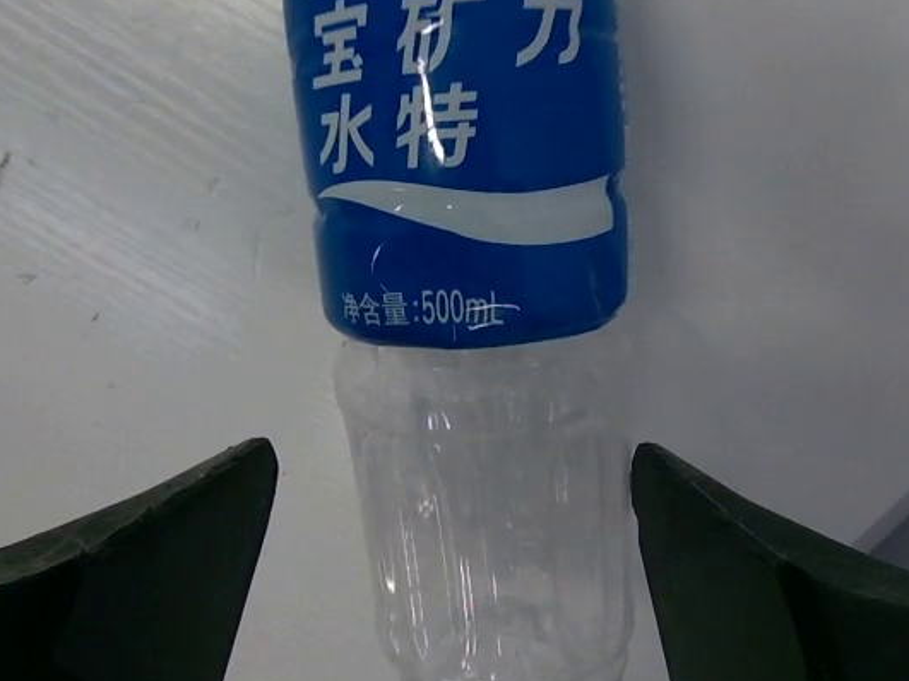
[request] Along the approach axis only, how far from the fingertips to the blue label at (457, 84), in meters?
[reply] roughly 0.016m
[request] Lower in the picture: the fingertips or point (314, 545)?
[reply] point (314, 545)
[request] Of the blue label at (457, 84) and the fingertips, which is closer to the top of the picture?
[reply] the blue label at (457, 84)
